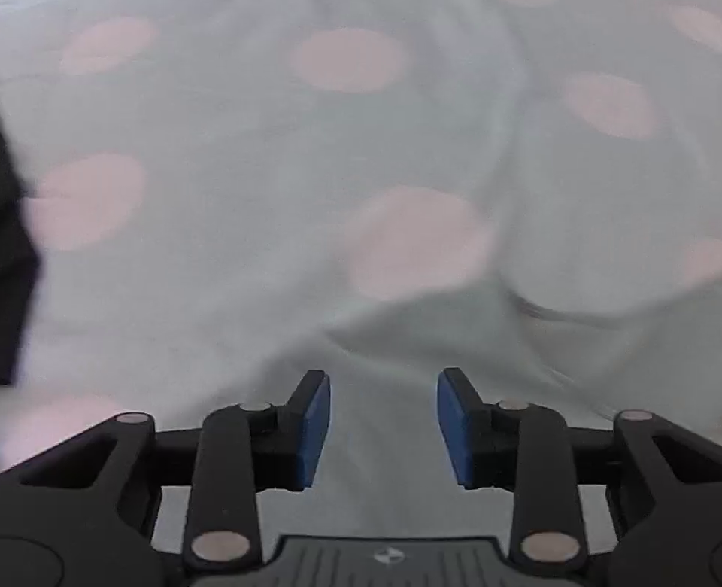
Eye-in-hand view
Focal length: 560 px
Input: From the camera's viewpoint, is point column 522, row 299 closer in than point column 380, row 50?
Output: yes
Input: Who is nearer to the camera, point column 284, row 187 or point column 250, row 7?
Output: point column 284, row 187
Input: Need the farther of point column 290, row 197 and point column 10, row 412 from the camera.
Output: point column 290, row 197
